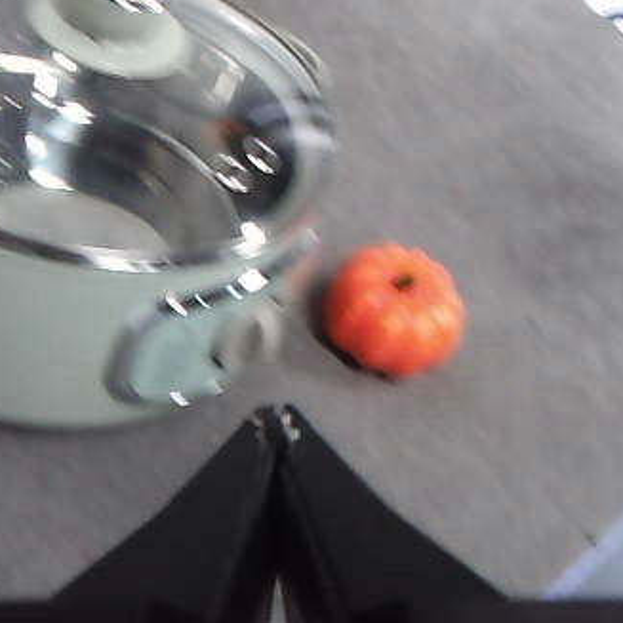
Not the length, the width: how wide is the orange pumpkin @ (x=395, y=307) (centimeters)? 8.0 cm
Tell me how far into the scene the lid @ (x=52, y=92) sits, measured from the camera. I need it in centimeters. The lid @ (x=52, y=92) sits about 46.5 cm away.
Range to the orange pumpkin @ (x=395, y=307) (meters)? Looks like 0.492 m.
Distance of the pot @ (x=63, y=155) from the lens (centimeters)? Looks like 50.3 cm.
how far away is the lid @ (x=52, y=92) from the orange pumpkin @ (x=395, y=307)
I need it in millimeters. Roughly 223 mm in a straight line.
